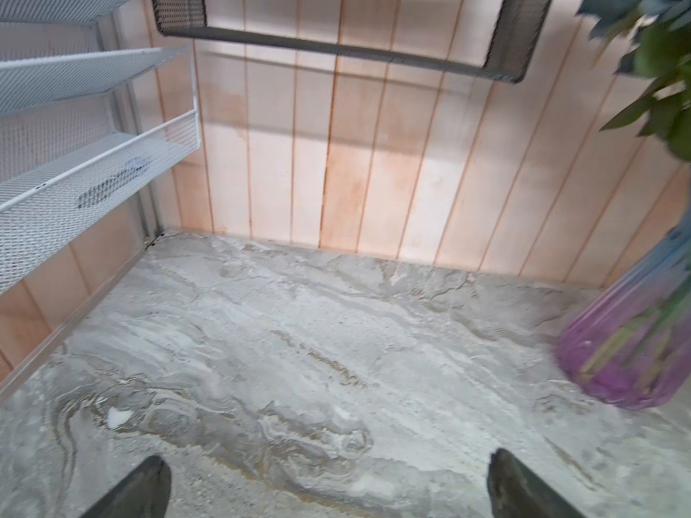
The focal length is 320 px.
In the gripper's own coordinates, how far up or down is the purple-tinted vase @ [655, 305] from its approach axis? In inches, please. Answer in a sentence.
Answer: In the gripper's frame, the vertical correction needed to align with the purple-tinted vase @ [655, 305] is 2.4 inches down.
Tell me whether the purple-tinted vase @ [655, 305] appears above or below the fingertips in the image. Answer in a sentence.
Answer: The purple-tinted vase @ [655, 305] appears above the fingertips in the image.
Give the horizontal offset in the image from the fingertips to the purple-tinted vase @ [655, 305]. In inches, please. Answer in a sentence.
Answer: For the fingers to line up with the purple-tinted vase @ [655, 305], the hand should shift 11.5 inches right.
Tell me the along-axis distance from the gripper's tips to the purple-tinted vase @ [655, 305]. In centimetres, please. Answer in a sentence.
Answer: Depth-wise, along the approach, the purple-tinted vase @ [655, 305] lies in front of the fingers by 18.7 centimetres.
